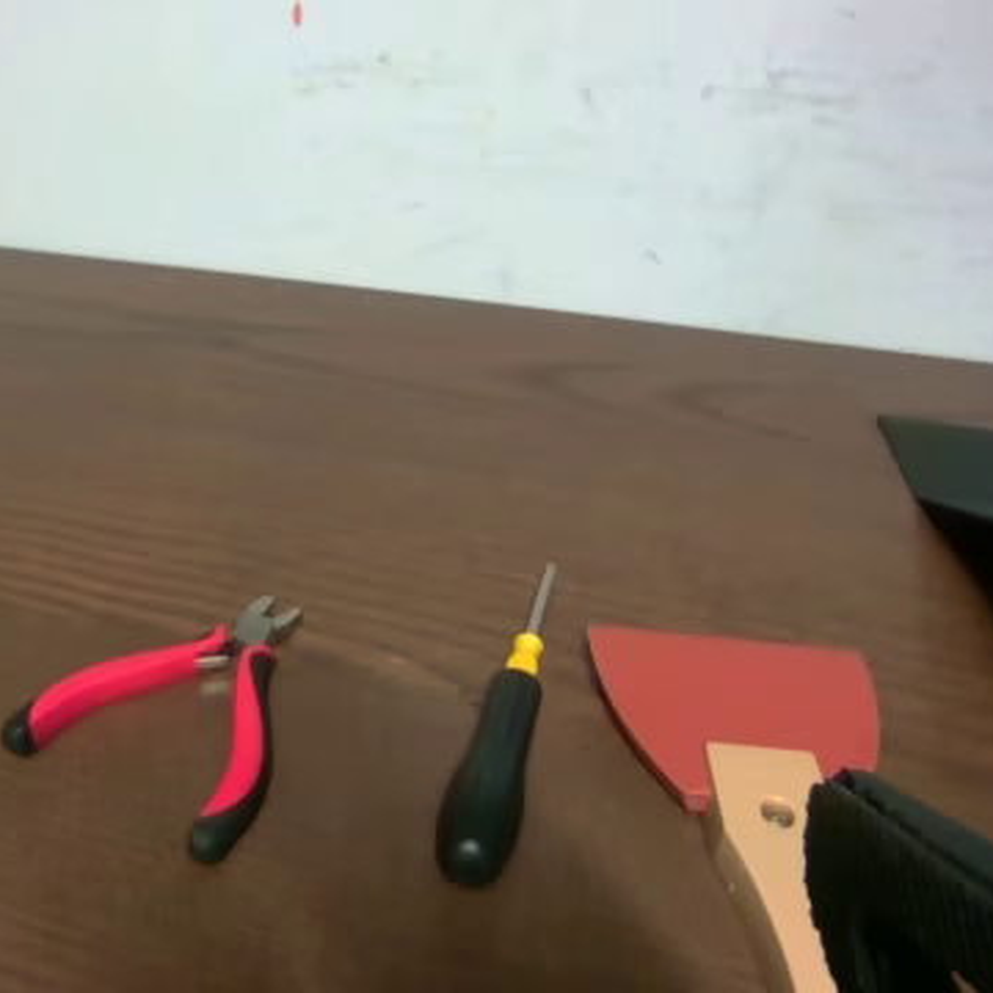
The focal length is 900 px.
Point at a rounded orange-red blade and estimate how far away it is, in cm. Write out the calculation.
Position in the image: (696, 690)
Endpoints: (616, 714), (877, 740)
Apparent span = sqrt((877 - 616)^2 + (740 - 714)^2) = 262 px
Actual span: about 8.3 cm
Depth = focal length * actual span / apparent span = 900 * 8.3 / 262 = 28.5 cm
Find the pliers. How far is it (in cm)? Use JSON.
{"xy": [133, 674], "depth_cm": 30.9}
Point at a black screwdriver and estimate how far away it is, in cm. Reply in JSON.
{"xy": [484, 801], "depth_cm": 26.3}
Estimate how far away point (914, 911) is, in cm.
7.7
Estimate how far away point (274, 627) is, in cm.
33.3
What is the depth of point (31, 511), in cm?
40.1
